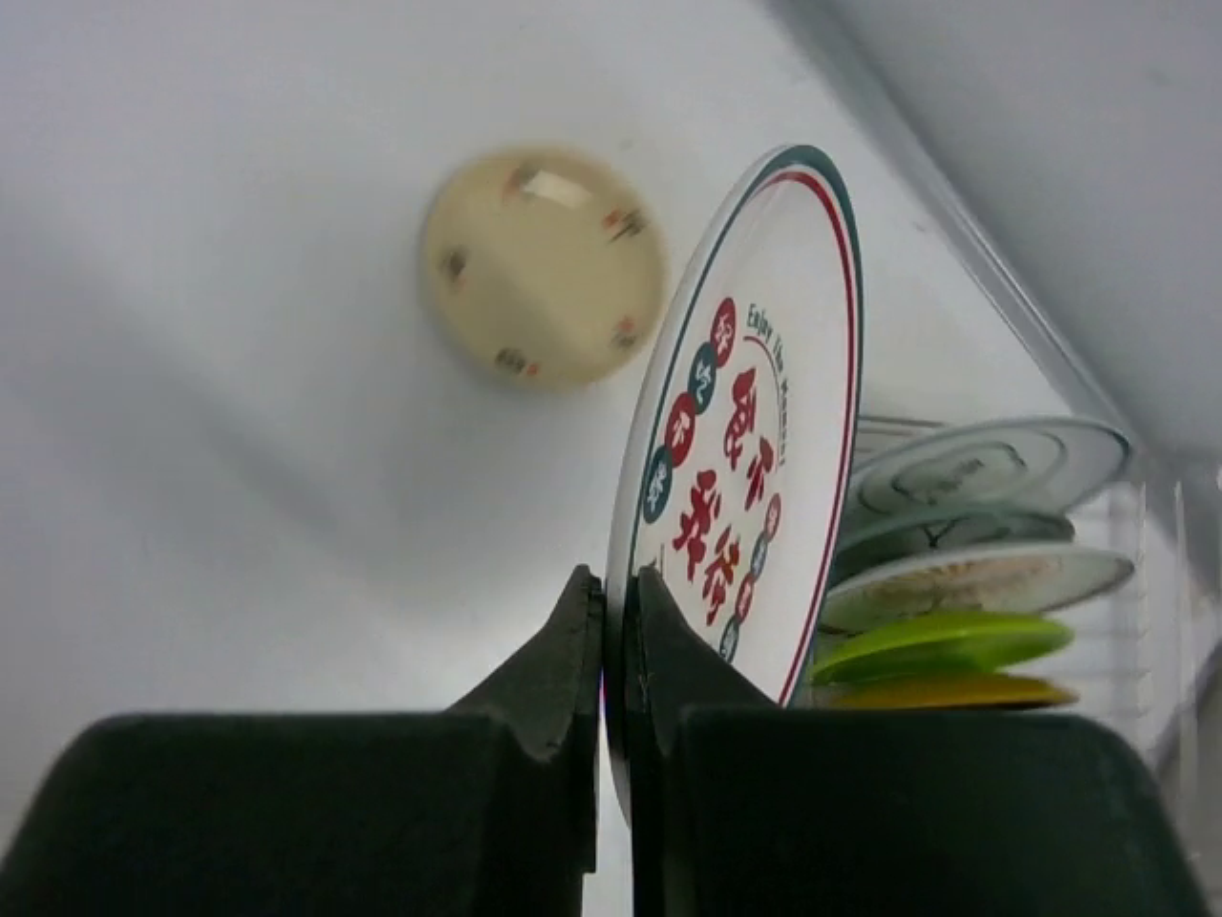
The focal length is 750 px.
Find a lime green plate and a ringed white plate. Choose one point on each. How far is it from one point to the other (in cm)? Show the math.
Lime green plate: pixel (948, 640), depth ≈ 38.9 cm
Ringed white plate: pixel (1033, 463), depth ≈ 41.7 cm
Gap across the image ≈ 11.1 cm
Depth gap = 41.7 - 38.9 = 2.8 cm
Straight-line distance = √(gap across the image² + depth gap²) = √(11.1² + 2.8²) = 11.4 cm
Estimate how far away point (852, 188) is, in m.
0.543
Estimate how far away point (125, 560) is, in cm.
37.6
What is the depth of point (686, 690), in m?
0.085
